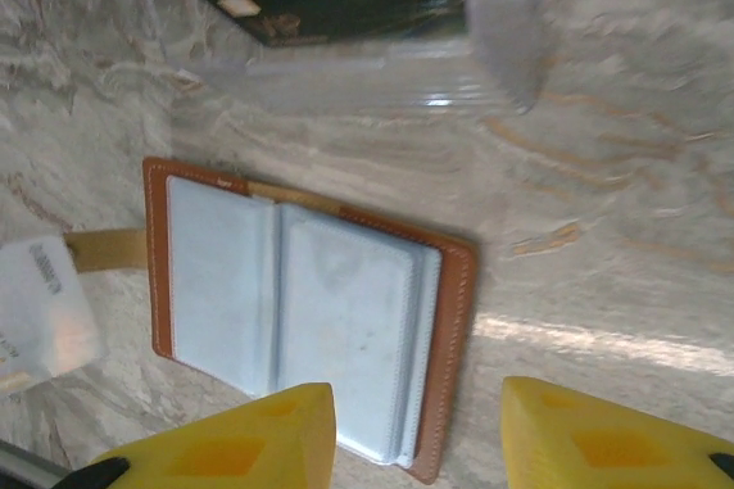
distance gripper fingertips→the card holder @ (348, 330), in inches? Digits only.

4.0

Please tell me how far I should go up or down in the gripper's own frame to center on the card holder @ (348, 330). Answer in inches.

down: 2.0

